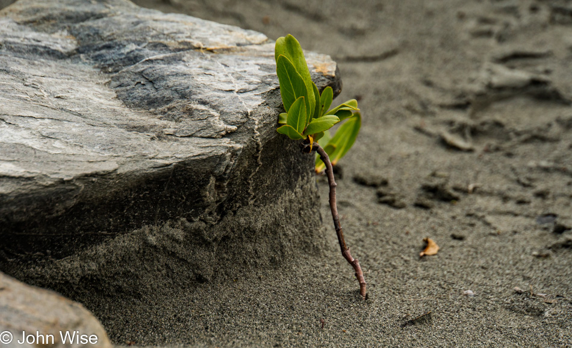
1. wondering how long the green leaf at column 299, row 67 is
Write numbers in words.
Two inches.
2. how big is the plant sprout at column 316, row 124 lengthwise
Write numbers in words.
Seven inches.
3. teleop here, will the plant sprout at column 316, row 124 fit between the pads at 5 inches open? Reply YES or NO.
YES.
